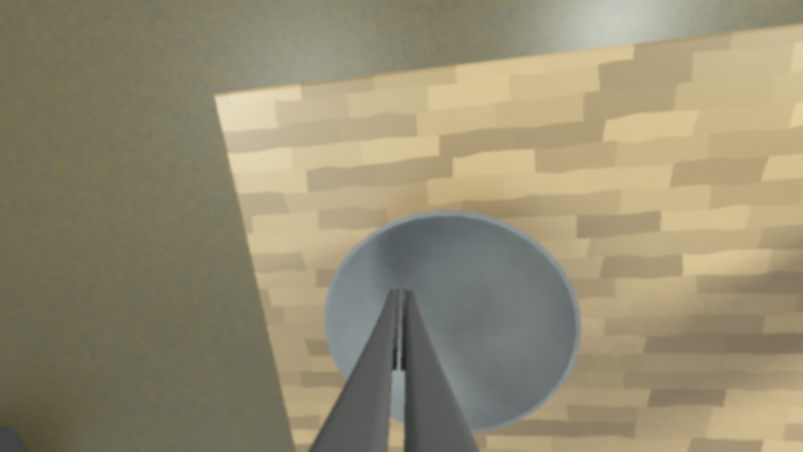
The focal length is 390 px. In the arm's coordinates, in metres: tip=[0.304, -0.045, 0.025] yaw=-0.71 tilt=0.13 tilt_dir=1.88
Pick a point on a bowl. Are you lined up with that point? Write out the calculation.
Bowl: at (467, 309)
Spot straight below the gripper: (420, 227)
Error right in the picture ≈ 0.039 m
Error up in the picture ≈ -0.070 m
Picture right, in the arm's axes = (cos(yaw), sin(yaw)) = (cos(-0.71), sin(-0.71)) = (0.758, -0.652)
Picture up, in the arm's axes = (-sin(yaw), cos(yaw)) = (0.652, 0.758)
Move = error right × picture right + error up × picture up = 0.039 × (0.758, -0.652) + (-0.070) × (0.652, 0.758) = (-0.016, -0.078) m
Goal = tip + move = (0.304, -0.045) + (-0.016, -0.078) = (0.288, -0.123) m
Distance to move = √((-0.016)² + (-0.078)²) = 0.080 m
Lined up (within 0.02 m)? 0.080 ≥ 0.02, so no
